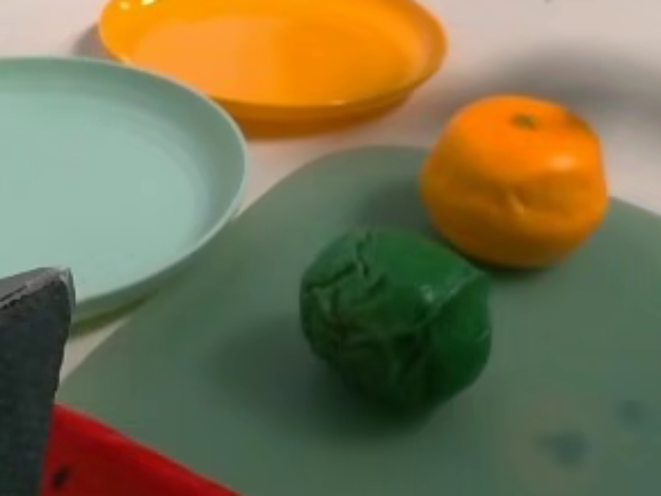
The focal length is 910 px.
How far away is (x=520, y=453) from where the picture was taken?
286 millimetres

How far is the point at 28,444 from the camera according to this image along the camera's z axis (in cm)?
8.7

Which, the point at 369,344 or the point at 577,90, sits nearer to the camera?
the point at 369,344

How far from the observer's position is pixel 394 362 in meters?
0.276

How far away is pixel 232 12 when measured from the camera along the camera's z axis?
1.834 feet

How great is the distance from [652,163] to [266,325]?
8.70 inches

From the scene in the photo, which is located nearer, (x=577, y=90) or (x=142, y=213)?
(x=142, y=213)

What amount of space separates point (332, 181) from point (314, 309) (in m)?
0.133

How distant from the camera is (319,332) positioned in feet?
0.934

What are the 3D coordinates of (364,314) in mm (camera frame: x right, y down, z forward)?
(10, 20, 275)

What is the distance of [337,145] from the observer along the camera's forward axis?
44.0cm

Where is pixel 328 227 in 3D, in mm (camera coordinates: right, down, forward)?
(-1, -9, 379)

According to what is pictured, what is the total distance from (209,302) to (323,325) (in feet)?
0.219

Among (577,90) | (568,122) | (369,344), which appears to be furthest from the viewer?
(577,90)

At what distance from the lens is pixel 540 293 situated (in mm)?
349

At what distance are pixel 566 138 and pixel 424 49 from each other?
18.8 centimetres

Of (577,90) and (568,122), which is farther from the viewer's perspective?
(577,90)

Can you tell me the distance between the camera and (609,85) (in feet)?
1.667

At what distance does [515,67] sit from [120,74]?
9.02 inches

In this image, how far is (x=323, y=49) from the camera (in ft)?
1.714

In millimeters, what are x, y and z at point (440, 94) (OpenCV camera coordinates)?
(60, -84, 493)

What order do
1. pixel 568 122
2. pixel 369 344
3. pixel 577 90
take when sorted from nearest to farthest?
1. pixel 369 344
2. pixel 568 122
3. pixel 577 90

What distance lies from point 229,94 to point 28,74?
0.102 meters
